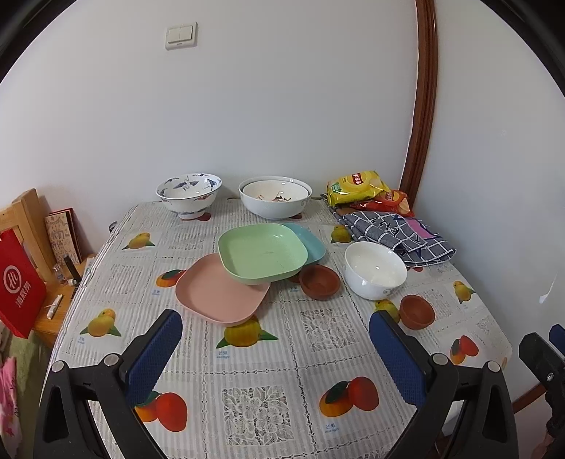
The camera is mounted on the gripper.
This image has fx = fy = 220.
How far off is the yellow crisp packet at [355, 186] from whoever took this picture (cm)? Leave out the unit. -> 62.6
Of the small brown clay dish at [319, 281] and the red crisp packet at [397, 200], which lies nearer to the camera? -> small brown clay dish
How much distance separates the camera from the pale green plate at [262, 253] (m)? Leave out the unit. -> 0.402
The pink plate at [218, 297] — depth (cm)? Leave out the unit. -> 34.2
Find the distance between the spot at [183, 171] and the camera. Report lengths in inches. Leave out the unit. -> 24.5
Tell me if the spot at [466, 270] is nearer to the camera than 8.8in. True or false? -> false
